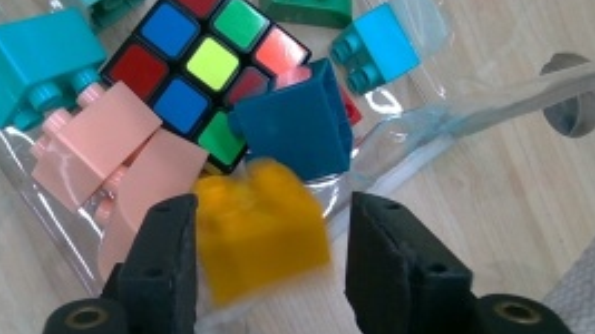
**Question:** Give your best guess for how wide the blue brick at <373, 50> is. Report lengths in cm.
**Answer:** 3.0

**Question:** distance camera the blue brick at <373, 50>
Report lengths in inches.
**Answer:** 8.4

